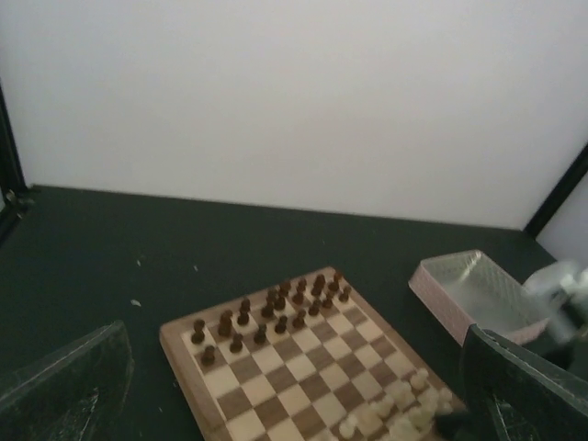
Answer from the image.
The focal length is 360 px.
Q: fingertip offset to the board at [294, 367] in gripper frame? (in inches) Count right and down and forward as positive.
[-0.2, 10.9, 9.7]
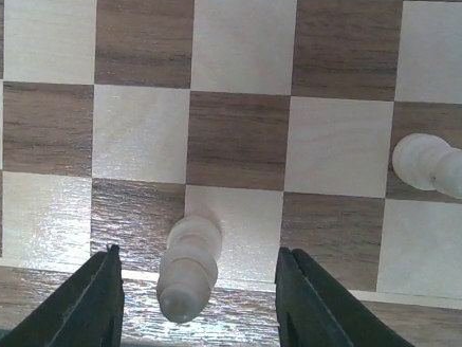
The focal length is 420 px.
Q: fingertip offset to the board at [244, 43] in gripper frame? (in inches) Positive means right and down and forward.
[0.5, -1.6, 2.1]
